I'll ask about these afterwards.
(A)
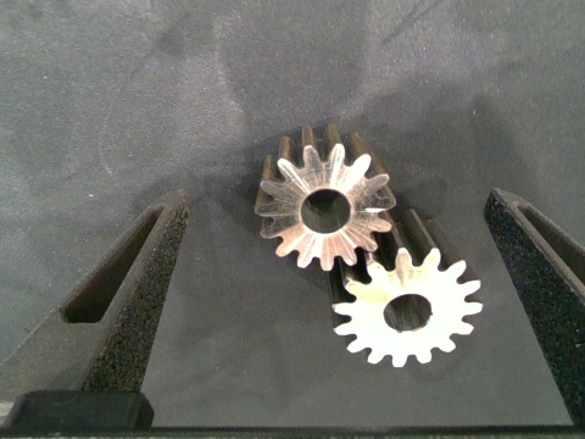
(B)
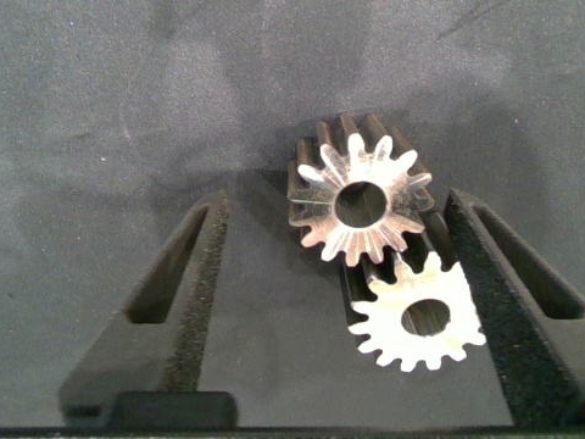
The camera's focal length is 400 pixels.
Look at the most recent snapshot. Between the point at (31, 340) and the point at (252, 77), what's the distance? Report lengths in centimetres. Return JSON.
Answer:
{"value_cm": 15.1}
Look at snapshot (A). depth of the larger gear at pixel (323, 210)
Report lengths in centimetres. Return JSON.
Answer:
{"value_cm": 12.9}
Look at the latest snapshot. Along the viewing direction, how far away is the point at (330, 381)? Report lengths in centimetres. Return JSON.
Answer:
{"value_cm": 18.6}
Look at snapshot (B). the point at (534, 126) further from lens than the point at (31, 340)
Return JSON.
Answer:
{"value": false}
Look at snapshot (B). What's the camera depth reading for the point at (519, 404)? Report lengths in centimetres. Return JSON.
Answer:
{"value_cm": 8.1}
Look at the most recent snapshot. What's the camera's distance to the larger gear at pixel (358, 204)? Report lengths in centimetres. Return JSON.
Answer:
{"value_cm": 11.9}
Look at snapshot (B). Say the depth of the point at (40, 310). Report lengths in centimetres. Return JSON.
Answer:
{"value_cm": 16.6}
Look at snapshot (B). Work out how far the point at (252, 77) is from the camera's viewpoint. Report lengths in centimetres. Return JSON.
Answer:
{"value_cm": 12.1}
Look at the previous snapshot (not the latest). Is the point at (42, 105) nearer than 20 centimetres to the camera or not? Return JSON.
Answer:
{"value": true}
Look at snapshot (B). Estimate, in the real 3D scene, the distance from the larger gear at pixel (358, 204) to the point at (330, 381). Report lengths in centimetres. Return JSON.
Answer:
{"value_cm": 10.5}
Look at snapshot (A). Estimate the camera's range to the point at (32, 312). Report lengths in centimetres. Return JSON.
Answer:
{"value_cm": 16.9}
